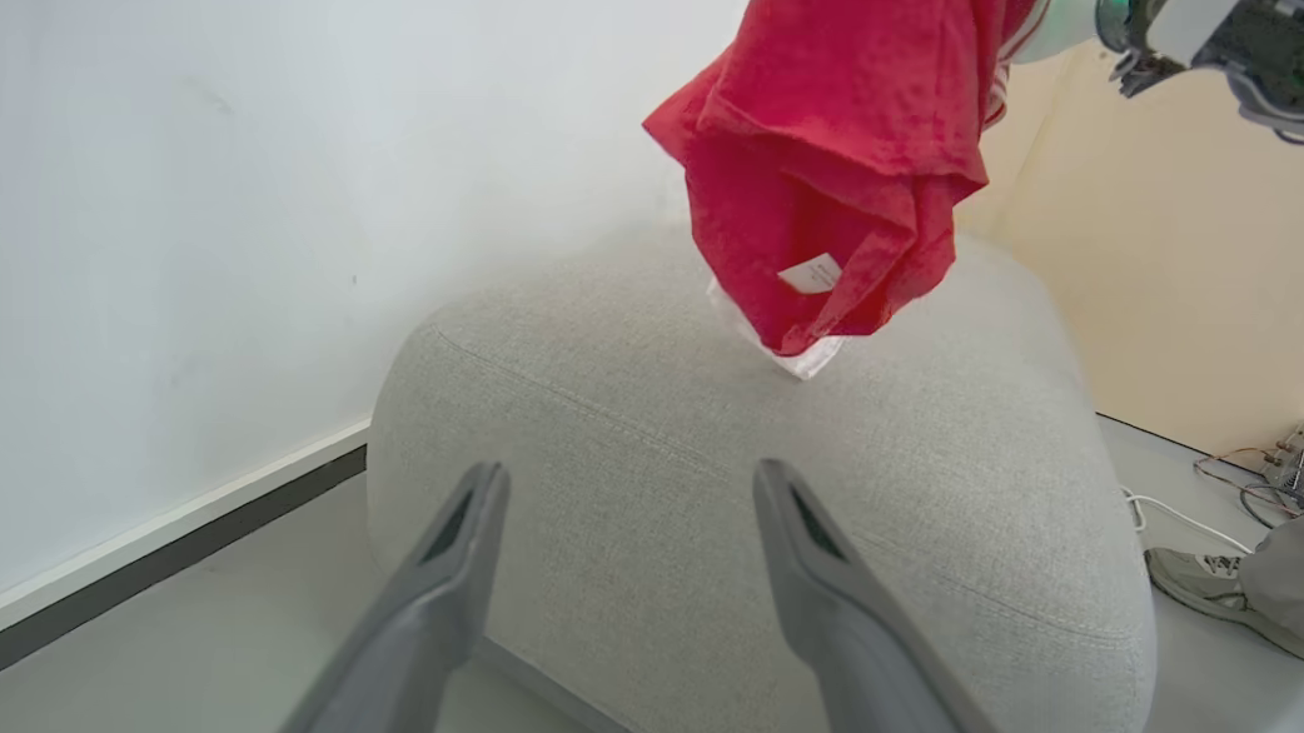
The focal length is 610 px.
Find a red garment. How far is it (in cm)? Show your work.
Position in the image: (837, 143)
Edges: (739, 31), (962, 200)
Size in the image = sqrt((962 - 739)**2 + (200 - 31)**2) = 280 px
True size ~ 12.6 cm
Depth = focal length * true size / size in the image = 610 * 12.6 / 280 = 27.4 cm
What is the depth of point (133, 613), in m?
0.554
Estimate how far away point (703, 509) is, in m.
0.367
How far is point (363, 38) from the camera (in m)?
0.543
